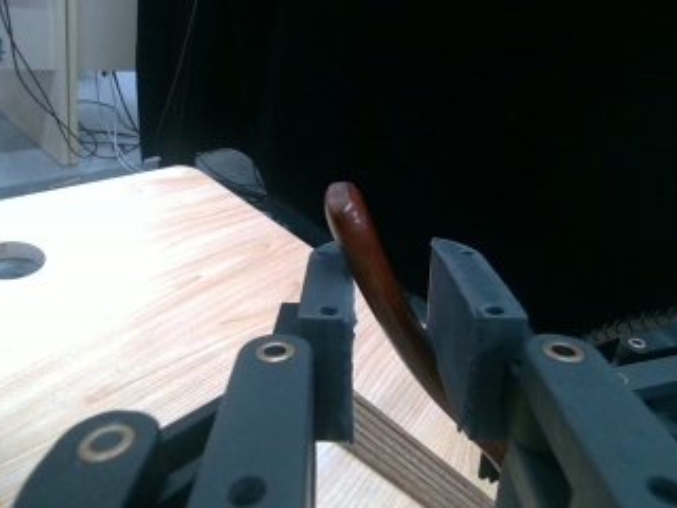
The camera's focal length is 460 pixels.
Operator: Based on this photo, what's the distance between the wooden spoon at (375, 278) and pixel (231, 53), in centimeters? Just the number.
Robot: 147.6
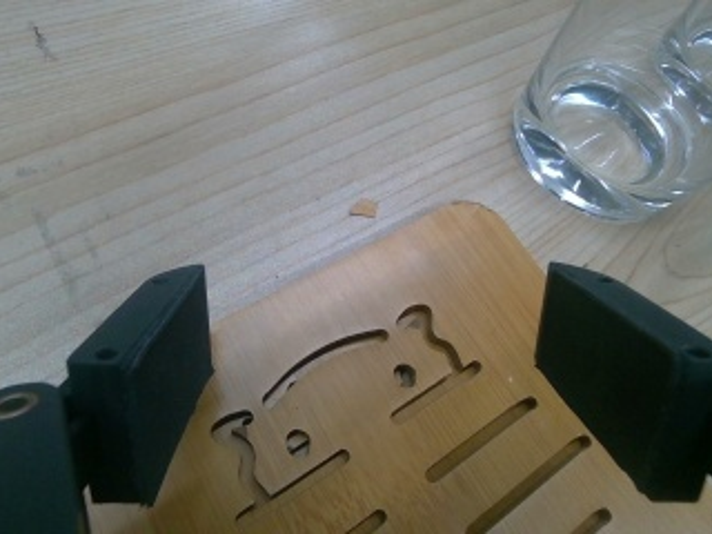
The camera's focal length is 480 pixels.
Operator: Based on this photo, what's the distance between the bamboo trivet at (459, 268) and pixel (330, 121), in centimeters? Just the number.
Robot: 6.7
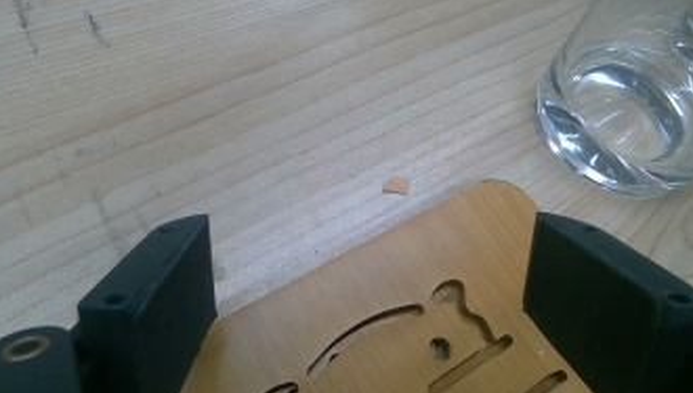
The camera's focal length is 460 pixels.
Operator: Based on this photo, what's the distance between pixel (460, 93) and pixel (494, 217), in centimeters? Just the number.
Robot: 5.6
